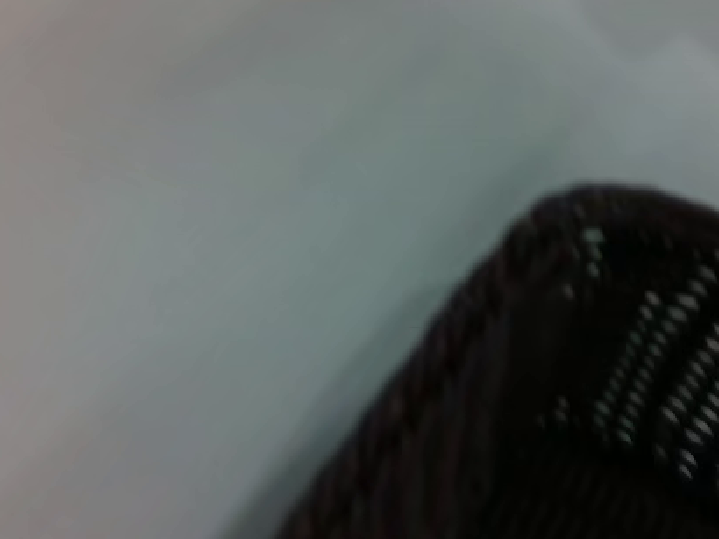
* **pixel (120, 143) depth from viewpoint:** 55.5 cm
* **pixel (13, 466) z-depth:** 46.2 cm
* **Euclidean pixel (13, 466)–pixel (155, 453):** 5.9 cm
